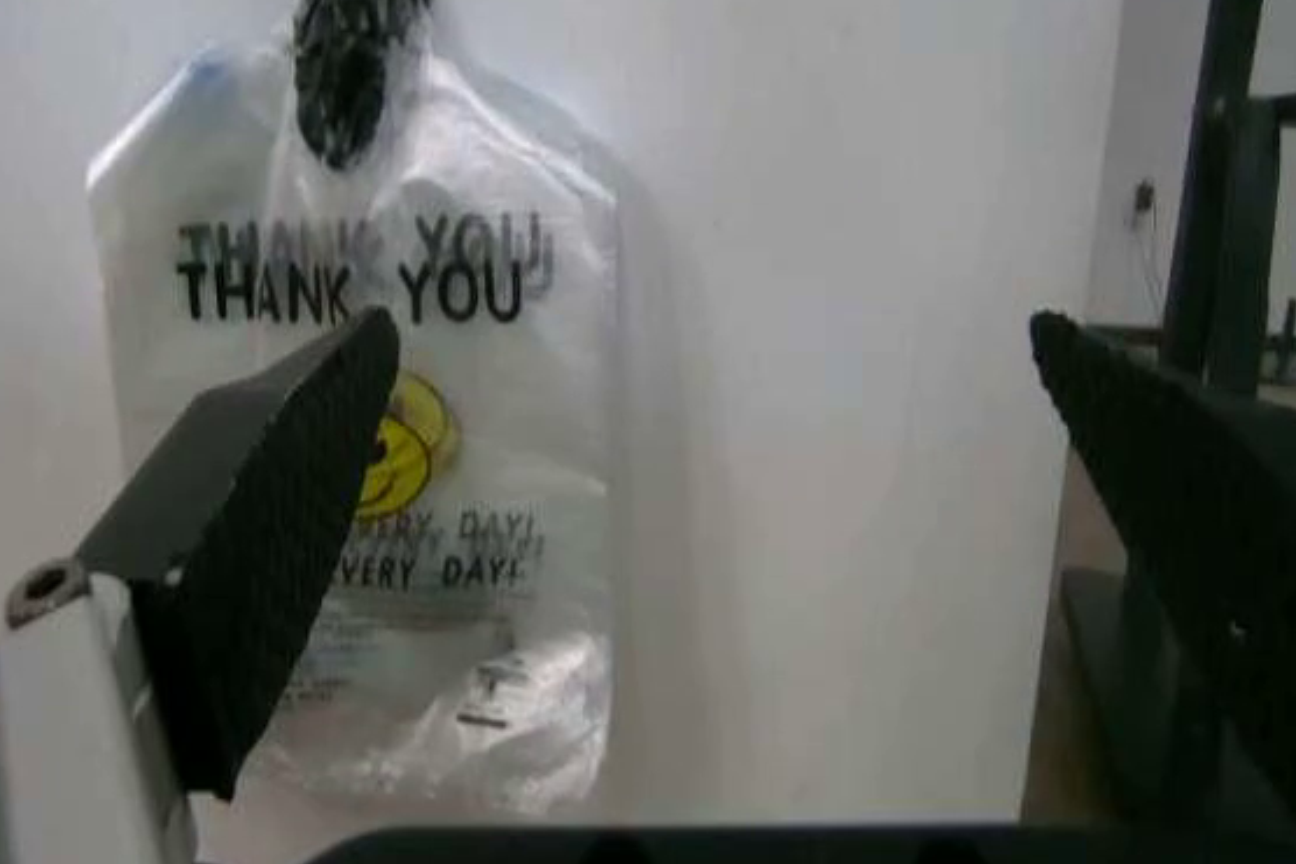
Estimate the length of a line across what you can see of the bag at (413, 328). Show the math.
Real span ≈ 32.9 cm
Opposite edges: (110, 328), (614, 328)
Apparent span = 614 − 110 = 504 px
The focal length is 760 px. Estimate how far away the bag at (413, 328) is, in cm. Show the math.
Depth = focal length × real span / apparent span = 760 × 32.9 / 504 = 49.6 cm
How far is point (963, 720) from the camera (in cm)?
58.4
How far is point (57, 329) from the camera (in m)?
0.526
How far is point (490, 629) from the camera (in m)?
0.498
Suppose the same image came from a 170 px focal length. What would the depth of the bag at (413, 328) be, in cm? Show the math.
Depth = focal length × real span / apparent span = 170 × 32.9 / 504 = 11.1 cm
